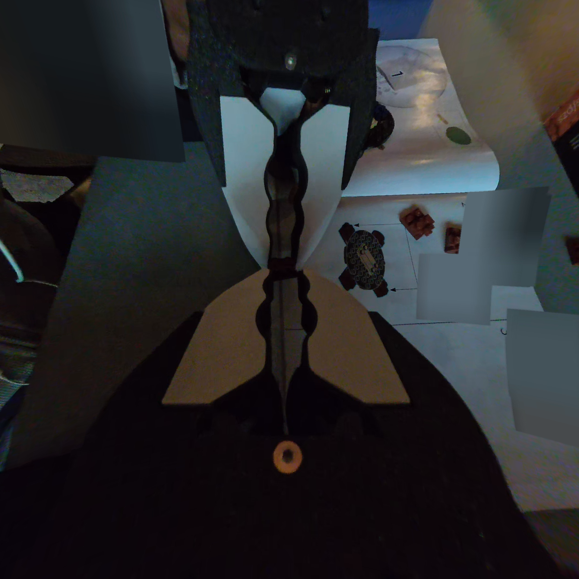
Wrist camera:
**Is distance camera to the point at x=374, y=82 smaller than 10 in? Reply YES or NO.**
YES

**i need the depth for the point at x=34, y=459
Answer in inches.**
5.1 in

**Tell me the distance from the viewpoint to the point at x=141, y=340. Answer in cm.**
15.1 cm

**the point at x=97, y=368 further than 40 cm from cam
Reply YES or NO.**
NO

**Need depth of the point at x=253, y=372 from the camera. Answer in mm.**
71 mm

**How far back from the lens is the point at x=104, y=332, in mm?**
153 mm

